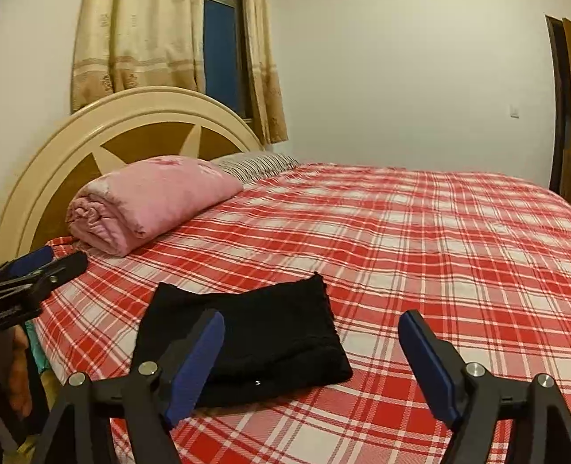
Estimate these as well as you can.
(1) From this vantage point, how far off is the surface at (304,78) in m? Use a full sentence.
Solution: The camera's distance to the surface at (304,78) comes out to 2.14 m.
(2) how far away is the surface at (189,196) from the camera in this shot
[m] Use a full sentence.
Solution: In this image, the depth of the surface at (189,196) is roughly 0.80 m.
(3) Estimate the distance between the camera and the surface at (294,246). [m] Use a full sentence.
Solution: The camera's distance to the surface at (294,246) comes out to 0.63 m.
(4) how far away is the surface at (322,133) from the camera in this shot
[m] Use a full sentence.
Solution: Along the camera's viewing axis, the surface at (322,133) is 2.28 m out.
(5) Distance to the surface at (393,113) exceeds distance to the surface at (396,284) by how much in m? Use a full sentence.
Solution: Relative to the camera, the surface at (393,113) is deeper than the surface at (396,284) by 1.50 m.
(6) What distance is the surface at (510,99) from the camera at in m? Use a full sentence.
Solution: The picture puts the surface at (510,99) at a depth of 1.43 m.
